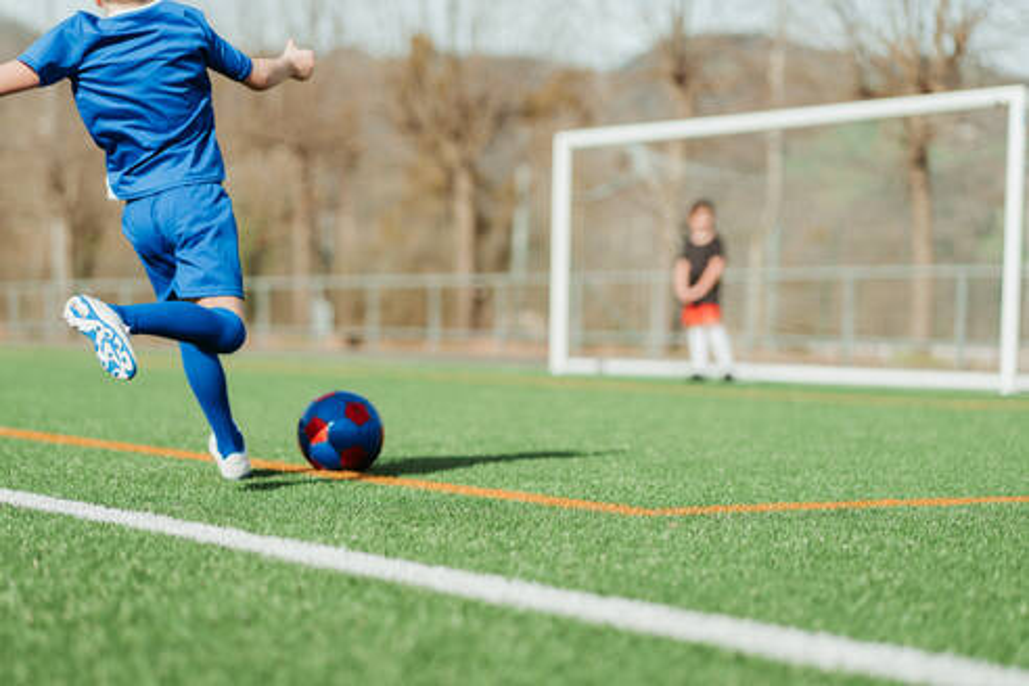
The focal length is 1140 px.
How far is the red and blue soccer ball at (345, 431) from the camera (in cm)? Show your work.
Edges: (296, 431), (384, 431)
Actual span: about 33.7 cm
Span in pixels = 384 - 296 = 88 px
Distance = focal length * actual span / span in pixels = 1140 * 33.7 / 88 = 436.6 cm
